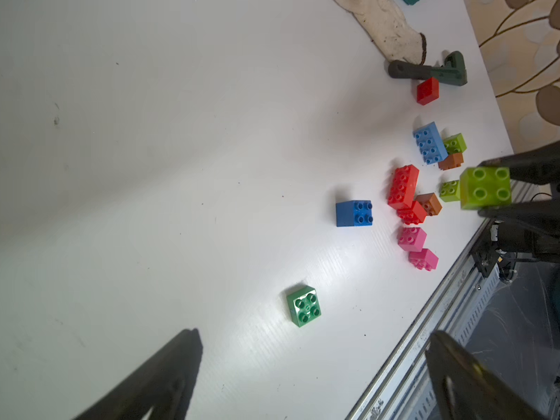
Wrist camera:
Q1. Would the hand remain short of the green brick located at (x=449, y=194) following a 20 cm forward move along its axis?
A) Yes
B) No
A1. A

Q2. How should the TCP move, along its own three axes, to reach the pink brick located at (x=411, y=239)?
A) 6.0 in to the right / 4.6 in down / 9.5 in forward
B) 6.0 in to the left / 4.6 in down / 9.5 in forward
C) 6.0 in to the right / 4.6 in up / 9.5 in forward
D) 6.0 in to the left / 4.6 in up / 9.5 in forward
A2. A

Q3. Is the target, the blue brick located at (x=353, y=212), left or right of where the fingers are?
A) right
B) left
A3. A

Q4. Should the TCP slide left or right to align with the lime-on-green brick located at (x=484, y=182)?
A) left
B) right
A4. B

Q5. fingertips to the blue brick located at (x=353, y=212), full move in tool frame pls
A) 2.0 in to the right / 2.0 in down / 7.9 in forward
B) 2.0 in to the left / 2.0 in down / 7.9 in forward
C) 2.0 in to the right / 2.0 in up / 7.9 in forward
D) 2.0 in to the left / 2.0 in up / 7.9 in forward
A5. A

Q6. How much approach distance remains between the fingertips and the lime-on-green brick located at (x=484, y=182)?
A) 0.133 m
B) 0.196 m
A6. A

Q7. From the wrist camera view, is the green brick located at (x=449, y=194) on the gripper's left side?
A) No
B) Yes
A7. A

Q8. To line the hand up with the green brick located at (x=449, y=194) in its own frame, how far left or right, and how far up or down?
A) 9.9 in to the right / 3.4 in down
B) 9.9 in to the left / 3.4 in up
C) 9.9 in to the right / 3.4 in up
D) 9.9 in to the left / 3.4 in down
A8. A

